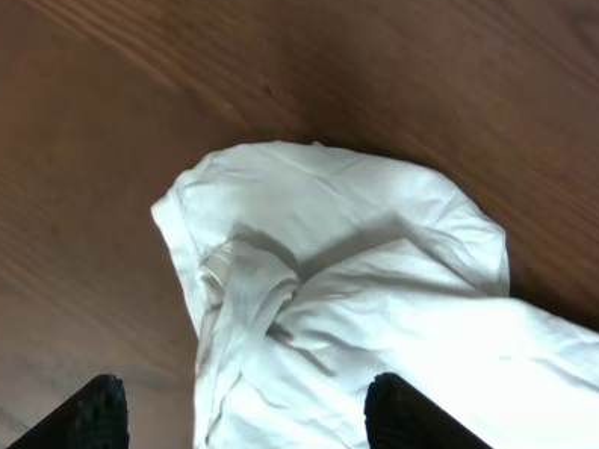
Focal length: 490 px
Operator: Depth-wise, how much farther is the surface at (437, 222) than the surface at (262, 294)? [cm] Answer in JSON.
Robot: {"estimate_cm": 5.6}
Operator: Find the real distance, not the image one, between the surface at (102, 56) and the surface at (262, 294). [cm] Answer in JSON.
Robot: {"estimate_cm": 21.6}
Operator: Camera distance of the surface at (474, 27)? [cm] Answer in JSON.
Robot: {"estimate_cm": 43.8}
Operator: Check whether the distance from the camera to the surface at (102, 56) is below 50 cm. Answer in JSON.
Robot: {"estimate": true}
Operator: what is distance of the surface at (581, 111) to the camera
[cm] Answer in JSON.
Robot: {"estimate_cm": 44.7}
